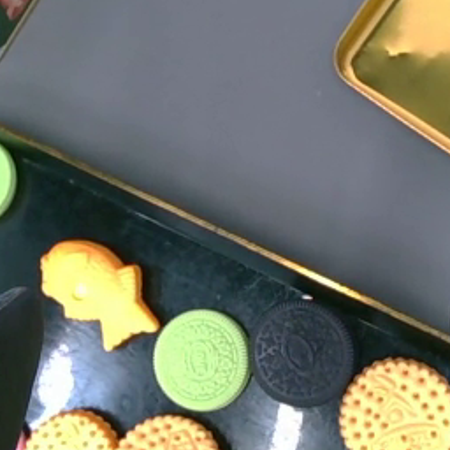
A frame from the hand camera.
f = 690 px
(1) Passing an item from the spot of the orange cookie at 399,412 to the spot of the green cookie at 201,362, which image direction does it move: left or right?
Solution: left
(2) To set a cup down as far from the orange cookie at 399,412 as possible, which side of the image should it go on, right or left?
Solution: left
